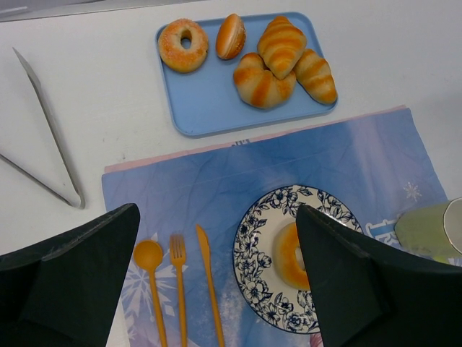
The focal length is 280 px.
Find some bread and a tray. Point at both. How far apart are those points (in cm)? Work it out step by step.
Bread: at (283, 43), depth ≈ 45.8 cm
Tray: at (206, 105), depth ≈ 48.6 cm
Difference across the image ≈ 16.0 cm
Depth difference = 48.6 - 45.8 = 2.8 cm
Straight-line distance = √(difference across the image² + depth difference²) = √(16.0² + 2.8²) = 16.2 cm
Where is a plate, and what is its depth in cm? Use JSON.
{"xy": [284, 306], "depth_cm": 41.5}
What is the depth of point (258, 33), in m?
0.534
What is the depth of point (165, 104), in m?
0.478
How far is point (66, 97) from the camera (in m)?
0.459
